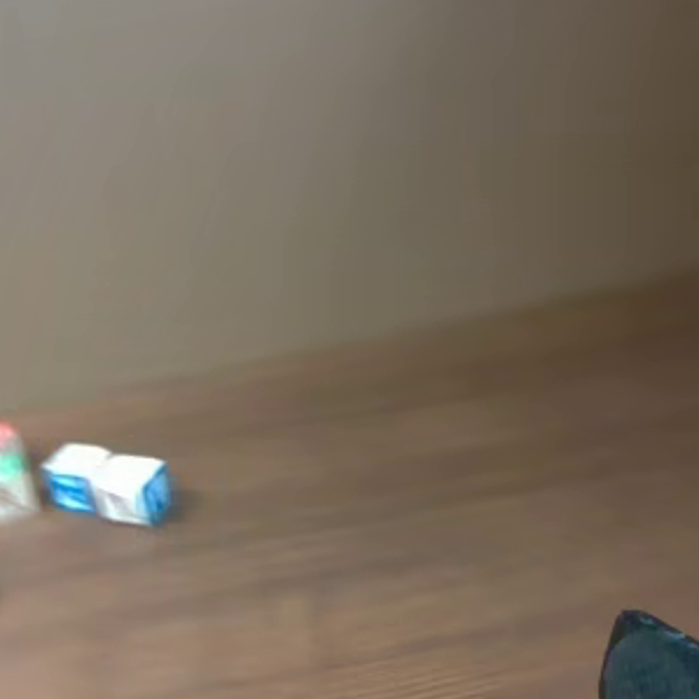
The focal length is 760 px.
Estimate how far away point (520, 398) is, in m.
0.515
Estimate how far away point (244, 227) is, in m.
0.595
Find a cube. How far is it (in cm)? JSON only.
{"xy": [71, 468], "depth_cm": 47.0}
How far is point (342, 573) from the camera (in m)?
0.384
